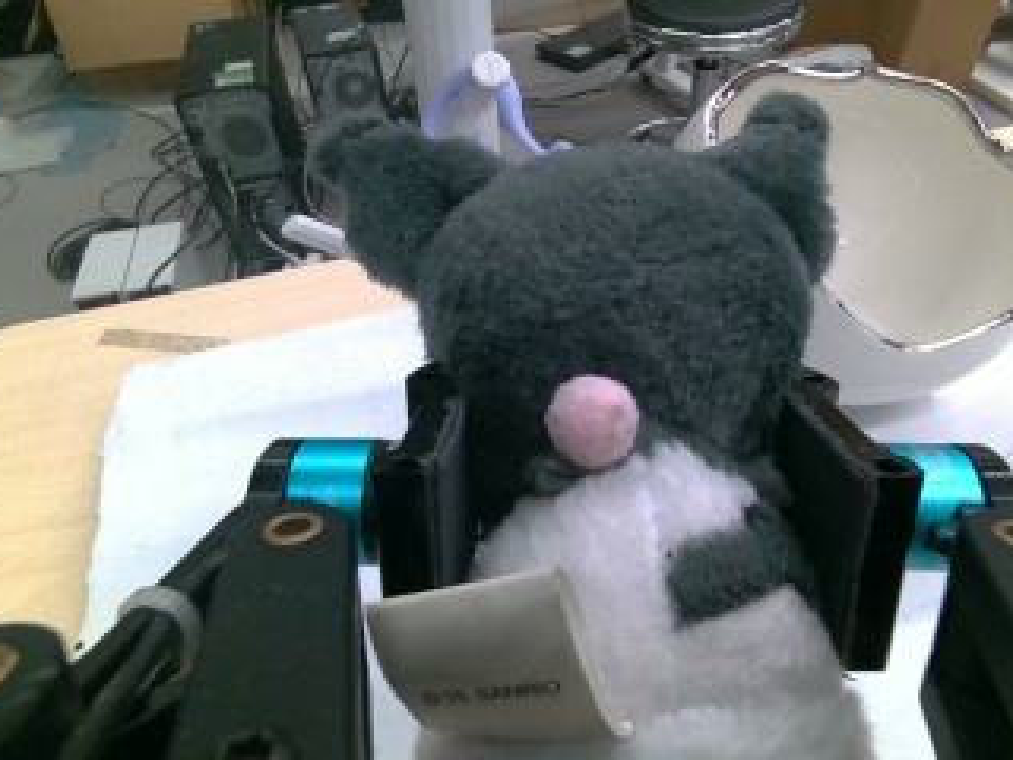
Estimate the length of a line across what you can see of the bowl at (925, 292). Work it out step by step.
Actual span ≈ 11.5 cm
Edges: (808, 72), (981, 363)
Apparent span = √((981 - 808)² + (363 - 72)²) = 339 px
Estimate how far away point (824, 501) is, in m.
0.080
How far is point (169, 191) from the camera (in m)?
1.702
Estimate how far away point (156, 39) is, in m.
1.930
